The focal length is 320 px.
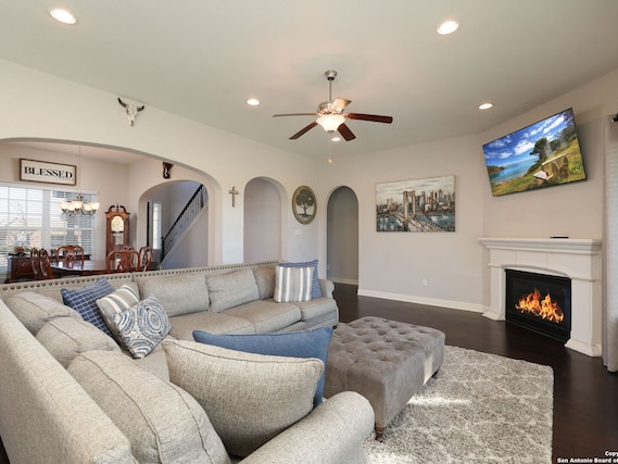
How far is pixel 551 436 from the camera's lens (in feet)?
6.72

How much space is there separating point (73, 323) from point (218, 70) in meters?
2.67

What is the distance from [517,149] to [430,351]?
3.27 m

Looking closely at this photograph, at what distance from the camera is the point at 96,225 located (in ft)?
25.5

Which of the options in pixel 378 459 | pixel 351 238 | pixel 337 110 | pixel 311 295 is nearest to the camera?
pixel 378 459

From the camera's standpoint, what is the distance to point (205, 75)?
11.0 ft

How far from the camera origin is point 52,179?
6951 millimetres

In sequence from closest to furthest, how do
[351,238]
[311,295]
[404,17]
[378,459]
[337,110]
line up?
[378,459] < [404,17] < [337,110] < [311,295] < [351,238]

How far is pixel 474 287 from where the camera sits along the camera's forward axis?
5.34 meters

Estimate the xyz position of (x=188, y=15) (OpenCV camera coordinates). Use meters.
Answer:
(-0.92, -1.65, 2.43)

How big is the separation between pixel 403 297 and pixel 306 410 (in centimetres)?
537

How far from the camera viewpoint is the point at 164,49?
2.86m

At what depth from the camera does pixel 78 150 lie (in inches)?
274

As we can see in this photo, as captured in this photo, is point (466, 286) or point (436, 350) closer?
point (436, 350)

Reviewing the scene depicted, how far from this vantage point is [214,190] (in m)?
5.20

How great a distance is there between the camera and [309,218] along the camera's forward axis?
22.6ft

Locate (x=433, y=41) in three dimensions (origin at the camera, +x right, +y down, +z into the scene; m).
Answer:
(1.06, -1.62, 2.76)

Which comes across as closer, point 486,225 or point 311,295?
point 311,295

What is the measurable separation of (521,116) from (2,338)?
560 centimetres

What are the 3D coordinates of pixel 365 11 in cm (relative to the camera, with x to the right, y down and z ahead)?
(42, -164, 239)

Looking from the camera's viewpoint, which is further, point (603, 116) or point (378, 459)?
point (603, 116)

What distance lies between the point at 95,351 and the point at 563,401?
10.3ft

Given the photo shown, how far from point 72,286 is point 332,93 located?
328 cm
